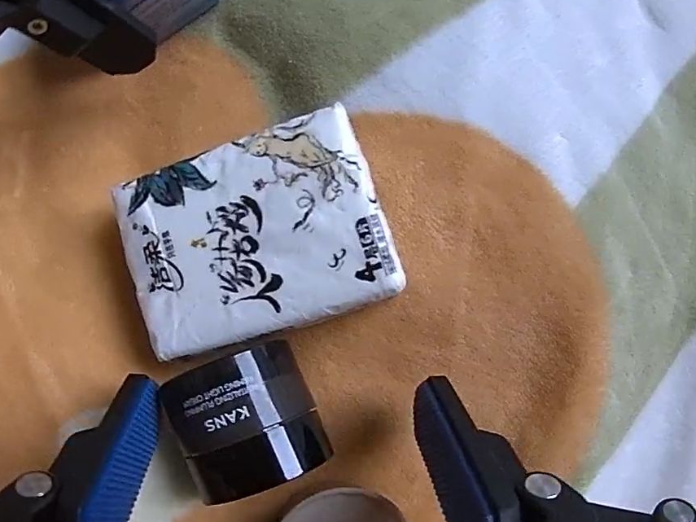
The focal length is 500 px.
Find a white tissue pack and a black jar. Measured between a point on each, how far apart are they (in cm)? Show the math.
White tissue pack: pixel (259, 234), depth ≈ 11.2 cm
Black jar: pixel (247, 421), depth ≈ 10.4 cm
Offset in the image plane ≈ 4.1 cm
Depth offset = 11.2 - 10.4 = 0.8 cm
Distance = √(offset in the image plane² + depth offset²) = √(4.1² + 0.8²) = 4.2 cm
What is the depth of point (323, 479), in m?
0.122
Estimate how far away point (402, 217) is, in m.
0.128
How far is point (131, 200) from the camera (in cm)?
11.8
